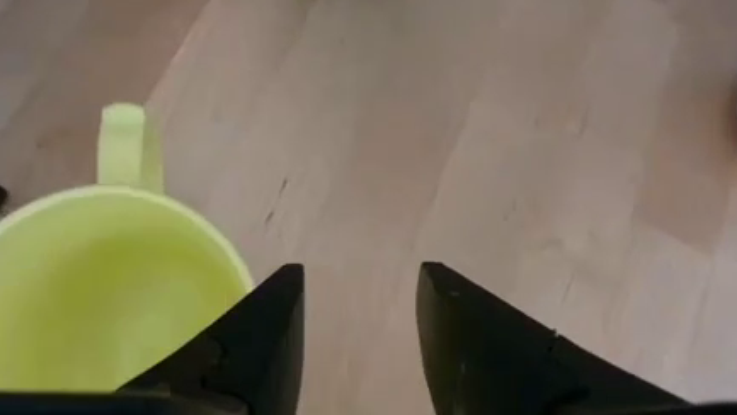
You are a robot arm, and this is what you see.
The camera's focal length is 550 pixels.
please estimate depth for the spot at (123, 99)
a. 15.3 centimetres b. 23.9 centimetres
b. 23.9 centimetres

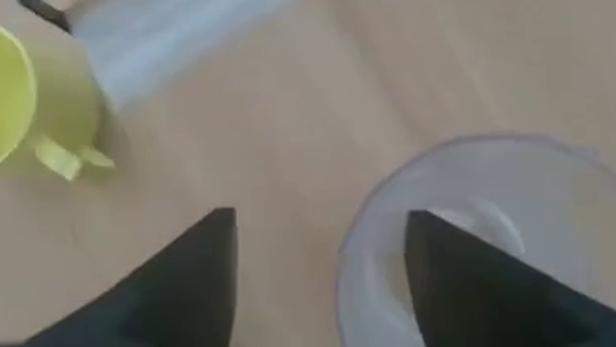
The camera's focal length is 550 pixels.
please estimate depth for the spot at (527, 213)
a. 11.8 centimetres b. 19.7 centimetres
b. 19.7 centimetres

